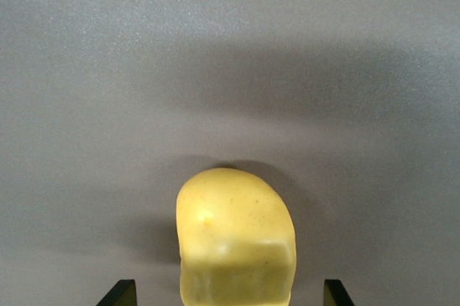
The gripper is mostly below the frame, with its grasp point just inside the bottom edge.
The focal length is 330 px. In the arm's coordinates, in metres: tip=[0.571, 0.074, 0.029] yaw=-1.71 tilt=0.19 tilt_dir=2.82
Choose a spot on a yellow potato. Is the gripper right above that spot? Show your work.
Yellow potato: pixel (236, 233)
Where the gripper would land: (230, 301)
Gap right in the image ≈ 0.006 m
Gap up in the image ≈ 0.046 m
Image right, in the arm's axes = (cos(yaw), sin(yaw)) = (cos(-1.71), sin(-1.71)) = (-0.139, -0.990)
Image up, in the arm's axes = (-sin(yaw), cos(yaw)) = (0.990, -0.139)
Move = gap right × image right + gap up × image up = 0.006 × (-0.139, -0.990) + 0.046 × (0.990, -0.139) = (0.045, -0.012) m
Goal = tip + move = (0.571, 0.074) + (0.045, -0.012) = (0.616, 0.062) m
Length of the move = √(0.045² + (-0.012)²) = 0.047 m
Lined up (within 0.02 m)? 0.047 ≥ 0.02, so no
